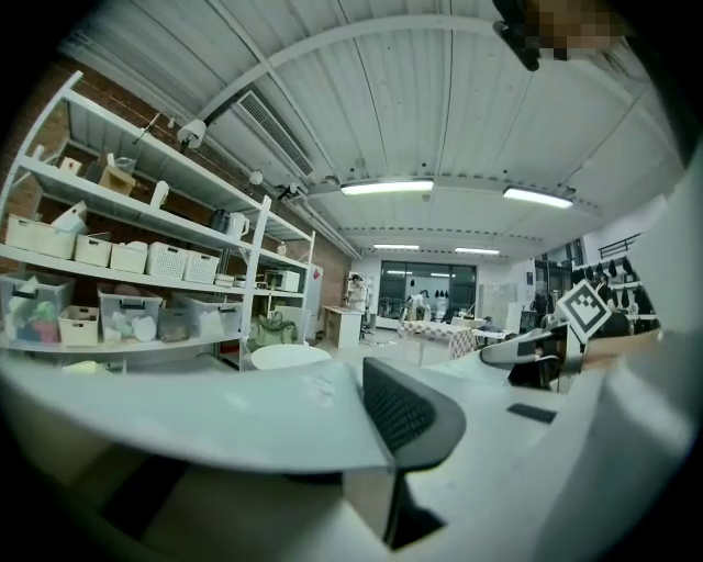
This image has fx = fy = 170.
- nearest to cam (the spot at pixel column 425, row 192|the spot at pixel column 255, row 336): The spot at pixel column 255, row 336
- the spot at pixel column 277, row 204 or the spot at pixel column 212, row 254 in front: The spot at pixel column 212, row 254
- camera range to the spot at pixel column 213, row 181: 0.96 meters
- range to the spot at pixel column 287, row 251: 2.84 meters
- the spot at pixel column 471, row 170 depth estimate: 1.70 meters
